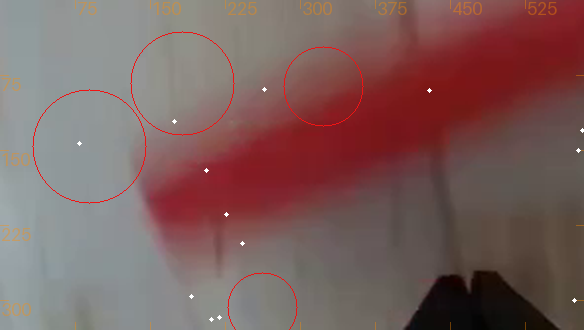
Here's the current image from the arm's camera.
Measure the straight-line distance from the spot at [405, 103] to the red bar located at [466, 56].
12 mm
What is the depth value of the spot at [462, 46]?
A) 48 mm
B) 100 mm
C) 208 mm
B) 100 mm
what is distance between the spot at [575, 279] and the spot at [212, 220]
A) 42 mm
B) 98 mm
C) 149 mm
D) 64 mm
D) 64 mm
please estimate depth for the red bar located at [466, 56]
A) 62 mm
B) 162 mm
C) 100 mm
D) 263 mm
C) 100 mm
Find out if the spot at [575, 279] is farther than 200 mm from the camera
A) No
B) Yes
A) No
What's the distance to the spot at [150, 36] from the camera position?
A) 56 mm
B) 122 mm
B) 122 mm
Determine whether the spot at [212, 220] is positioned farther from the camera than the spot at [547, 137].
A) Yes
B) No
A) Yes
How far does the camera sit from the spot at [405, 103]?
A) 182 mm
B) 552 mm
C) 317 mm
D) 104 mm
D) 104 mm
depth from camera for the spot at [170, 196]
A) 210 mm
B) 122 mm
B) 122 mm
